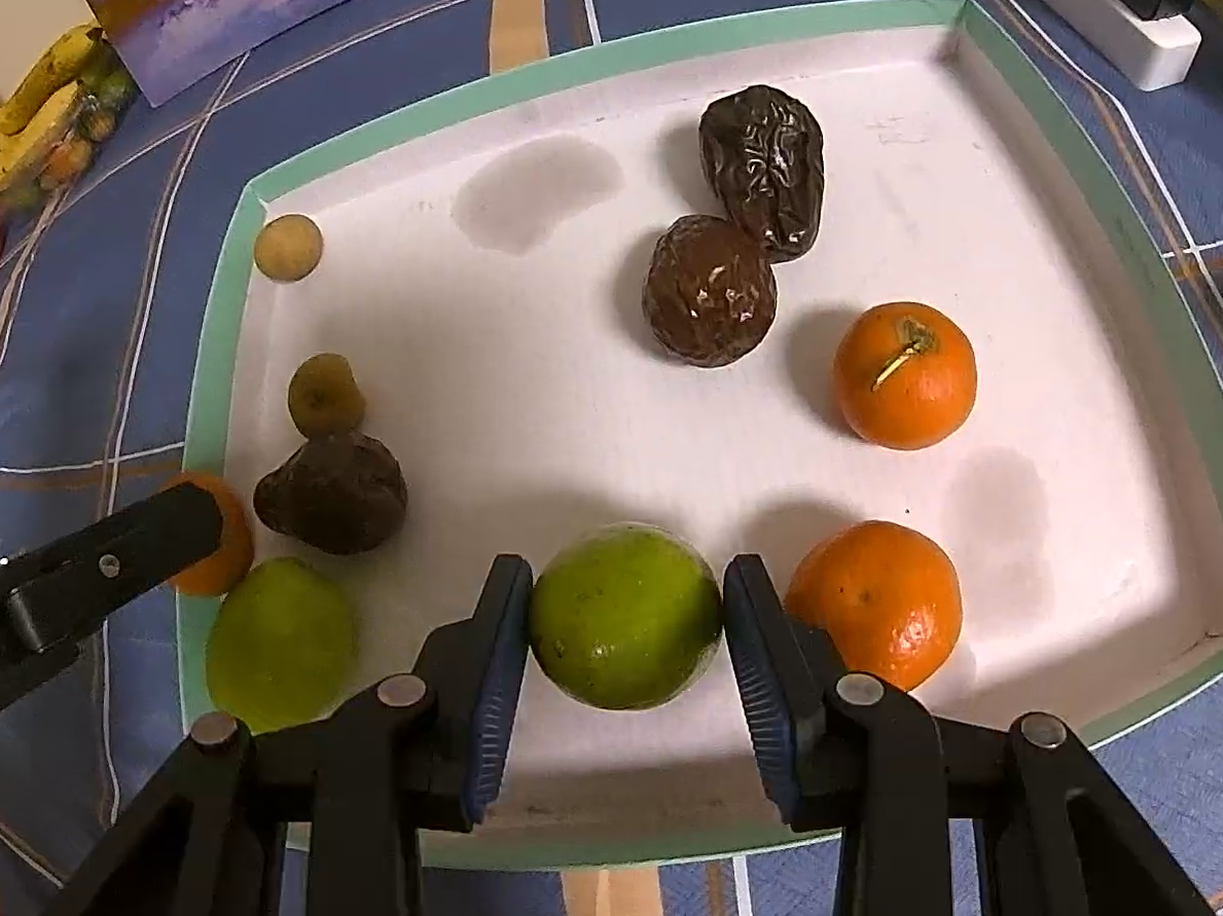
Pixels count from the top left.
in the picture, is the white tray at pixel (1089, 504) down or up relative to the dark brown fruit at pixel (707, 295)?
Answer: Down
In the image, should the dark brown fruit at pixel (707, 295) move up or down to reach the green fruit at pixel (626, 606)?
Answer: Down
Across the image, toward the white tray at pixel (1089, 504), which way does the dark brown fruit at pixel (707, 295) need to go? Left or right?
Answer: Right
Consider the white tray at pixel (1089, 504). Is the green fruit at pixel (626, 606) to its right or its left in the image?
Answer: Left
